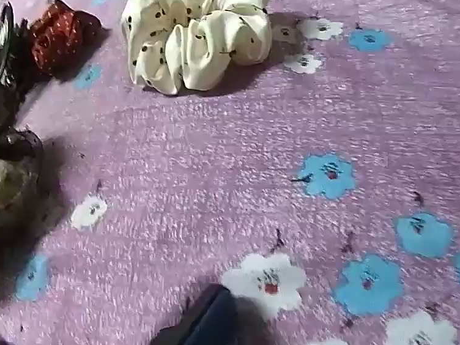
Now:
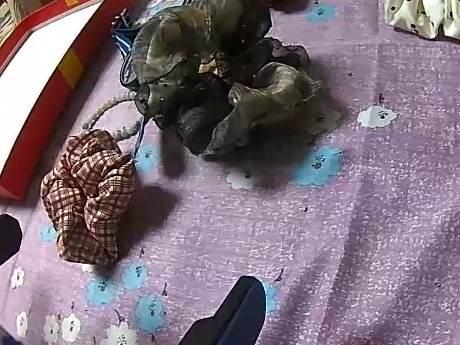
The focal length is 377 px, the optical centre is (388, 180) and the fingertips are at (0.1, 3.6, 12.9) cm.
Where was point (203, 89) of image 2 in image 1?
out of view
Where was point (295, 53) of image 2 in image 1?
[24, 140]
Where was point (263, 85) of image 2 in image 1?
out of view
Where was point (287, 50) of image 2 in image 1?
[19, 137]
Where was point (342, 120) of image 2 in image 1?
[60, 219]
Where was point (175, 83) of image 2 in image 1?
out of view
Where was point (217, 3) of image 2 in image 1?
out of view
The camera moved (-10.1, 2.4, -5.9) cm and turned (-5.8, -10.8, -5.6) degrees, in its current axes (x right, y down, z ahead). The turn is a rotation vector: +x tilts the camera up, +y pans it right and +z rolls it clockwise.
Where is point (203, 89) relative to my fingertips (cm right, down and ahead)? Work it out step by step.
Match in image 1: out of view, so can't triangulate
Estimated depth: about 16.7 cm
Right of the camera: about -9.1 cm
Down from the camera: about -4.5 cm
From the fingertips = (right, down, depth) - fingertips = (-9.1, -4.5, 16.7) - (0.1, 3.6, 12.9) = (-9.2, -8.1, 3.8) cm
Is that point where the fingertips would close? no
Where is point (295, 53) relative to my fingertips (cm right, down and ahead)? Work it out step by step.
Match in image 1: (24, 140)
Lens distortion: too large to triangulate
Estimated depth: about 20.8 cm
Right of the camera: about -5.5 cm
Down from the camera: about -7.5 cm
From the fingertips = (right, down, depth) - fingertips = (-5.5, -7.5, 20.8) - (0.1, 3.6, 12.9) = (-5.6, -11.1, 7.9) cm
Is that point where the fingertips would close? no
